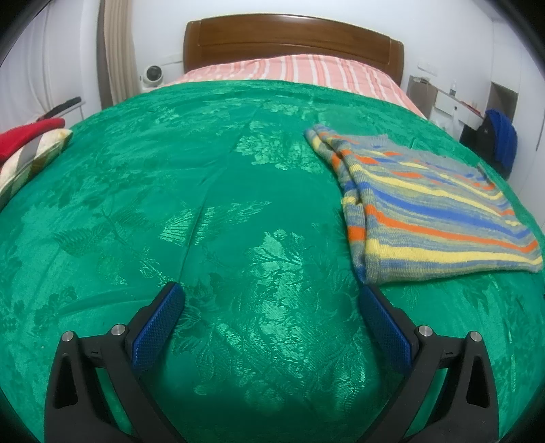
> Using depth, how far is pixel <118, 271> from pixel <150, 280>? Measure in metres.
0.025 m
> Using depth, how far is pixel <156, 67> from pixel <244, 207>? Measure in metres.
2.155 m
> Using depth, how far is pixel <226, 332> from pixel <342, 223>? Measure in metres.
0.102 m
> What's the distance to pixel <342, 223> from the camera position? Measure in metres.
0.139 m
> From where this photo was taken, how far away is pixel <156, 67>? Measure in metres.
1.338 m
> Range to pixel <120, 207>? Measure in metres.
0.139 m
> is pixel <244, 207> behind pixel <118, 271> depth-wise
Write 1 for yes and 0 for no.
1
